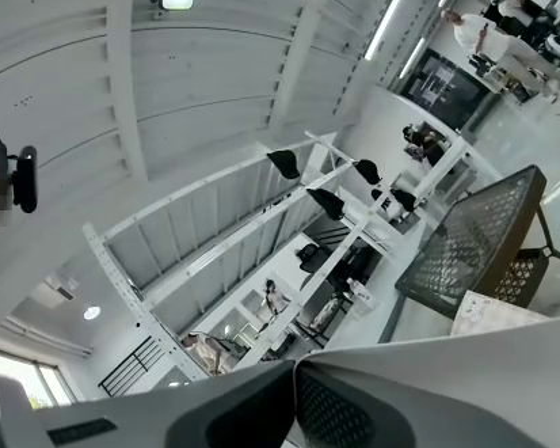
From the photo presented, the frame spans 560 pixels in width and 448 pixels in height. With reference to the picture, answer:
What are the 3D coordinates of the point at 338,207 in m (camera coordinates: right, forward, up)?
(0.340, 1.184, 0.106)

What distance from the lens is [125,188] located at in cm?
162.6

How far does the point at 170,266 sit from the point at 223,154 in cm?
146.9

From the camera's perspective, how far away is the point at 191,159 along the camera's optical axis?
2.06 m

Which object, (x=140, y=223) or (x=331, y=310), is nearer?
(x=140, y=223)

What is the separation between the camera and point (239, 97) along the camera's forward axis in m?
1.96

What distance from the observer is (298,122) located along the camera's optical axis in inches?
102.13

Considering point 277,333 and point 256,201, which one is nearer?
point 277,333

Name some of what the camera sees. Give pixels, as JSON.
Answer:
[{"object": "pale sheet", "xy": [498, 314]}]

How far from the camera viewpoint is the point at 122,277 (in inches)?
26.86

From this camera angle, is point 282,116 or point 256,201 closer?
point 256,201

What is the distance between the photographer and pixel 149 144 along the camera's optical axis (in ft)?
5.28

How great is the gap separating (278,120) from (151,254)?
6.524 feet

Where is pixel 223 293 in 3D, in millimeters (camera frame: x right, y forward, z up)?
(-388, 1293, -454)

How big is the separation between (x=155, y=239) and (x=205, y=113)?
1.36 metres

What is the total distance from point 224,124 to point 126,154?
99.5 cm

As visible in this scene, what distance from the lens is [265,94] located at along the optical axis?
7.046 ft

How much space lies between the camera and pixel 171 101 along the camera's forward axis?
1.52m
